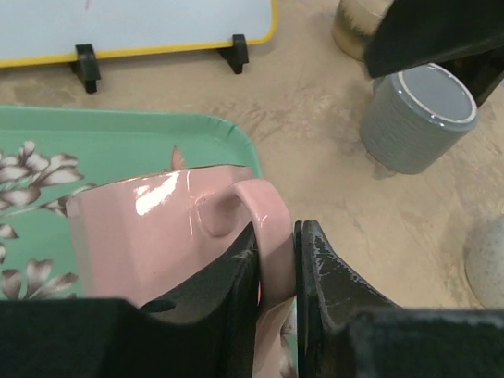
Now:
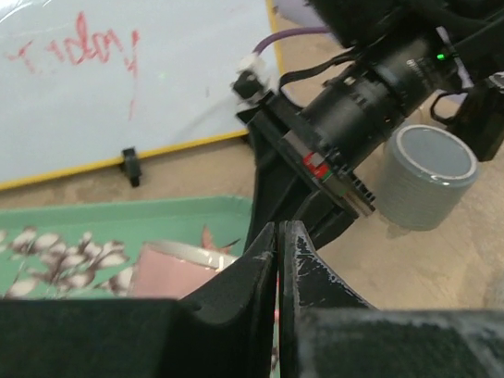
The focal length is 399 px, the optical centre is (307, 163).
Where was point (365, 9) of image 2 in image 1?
moved
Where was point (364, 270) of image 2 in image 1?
[349, 210]
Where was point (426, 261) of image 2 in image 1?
[411, 206]
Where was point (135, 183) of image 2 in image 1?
[91, 89]
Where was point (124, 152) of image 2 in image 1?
[78, 48]
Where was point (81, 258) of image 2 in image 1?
[22, 172]
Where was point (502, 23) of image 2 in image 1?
moved
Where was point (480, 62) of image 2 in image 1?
moved
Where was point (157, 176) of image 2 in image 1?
[119, 83]
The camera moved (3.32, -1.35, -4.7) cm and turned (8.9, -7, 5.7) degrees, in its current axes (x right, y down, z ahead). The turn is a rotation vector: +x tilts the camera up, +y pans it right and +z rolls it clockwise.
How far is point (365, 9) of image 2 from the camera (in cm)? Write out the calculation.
Match in image 1: it moved, so can't triangulate
Depth by eye ≈ 24.4 cm
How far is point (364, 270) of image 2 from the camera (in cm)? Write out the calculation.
Match in image 1: (349, 210)
Lens distortion: small
Corrected for the turn = (349, 210) rotated by (-8.9, 7, -5.7) degrees = (409, 269)
Shift in x = 409 - 364 = 45 px
Pixels from centre = 409 - 307 = 102 px
Depth = (focal length * move right - pixels from centre * move ahead) / shift = (399 * 3.32 - 102 * (-4.7)) / 45 = (1324.68 - (-479.4)) / 45 = 1804.08 / 45 = 40.1 cm
